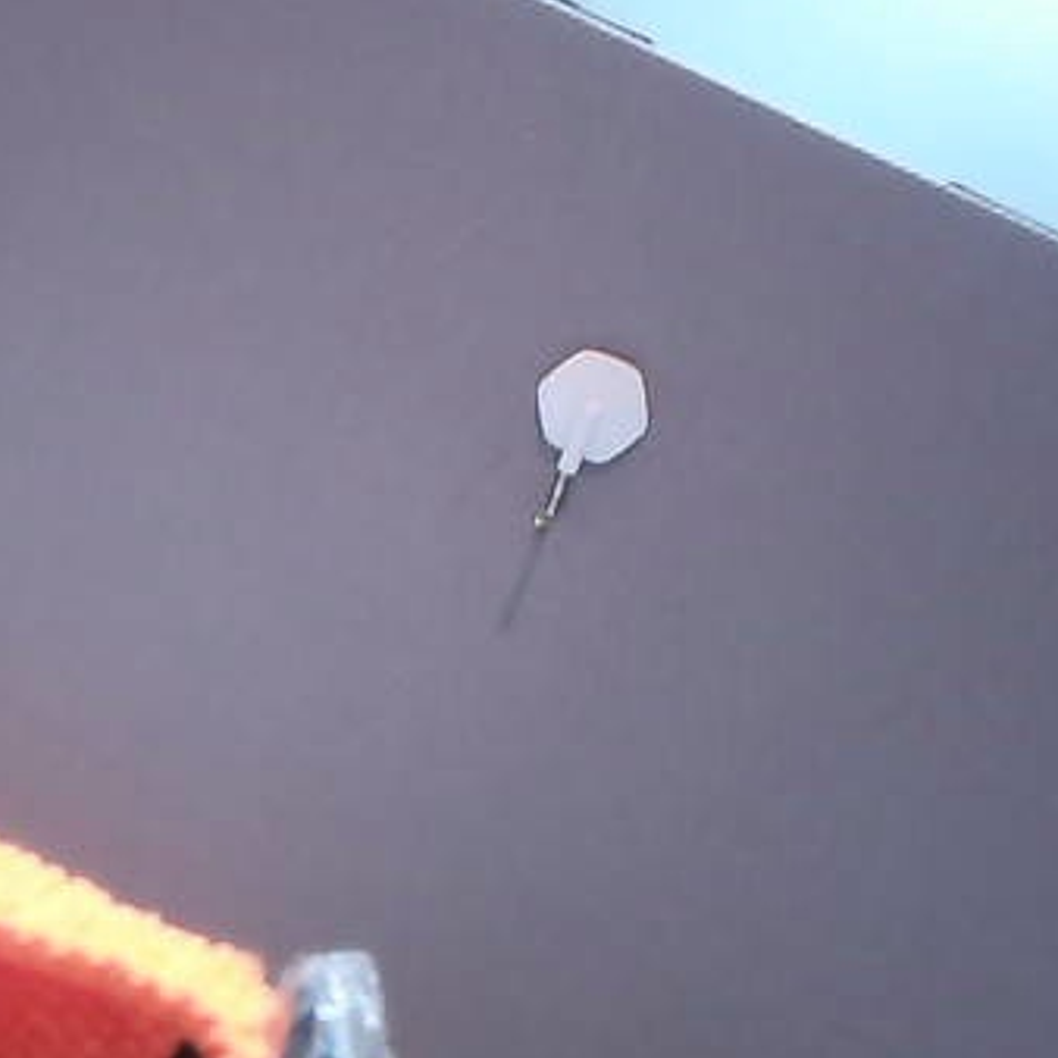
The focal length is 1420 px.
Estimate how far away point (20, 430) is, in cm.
44.0
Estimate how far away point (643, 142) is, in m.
0.38
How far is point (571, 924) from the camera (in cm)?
43.6
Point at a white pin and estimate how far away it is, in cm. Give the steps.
Position in the image: (590, 399)
Edges: (544, 440), (632, 442)
Size in the image = √((632 − 544)² + (442 − 440)²) = 88 px
Actual size ≈ 2.4 cm
Depth = focal length × actual size ÷ size in the image = 1420 × 2.4 ÷ 88 = 38.7 cm
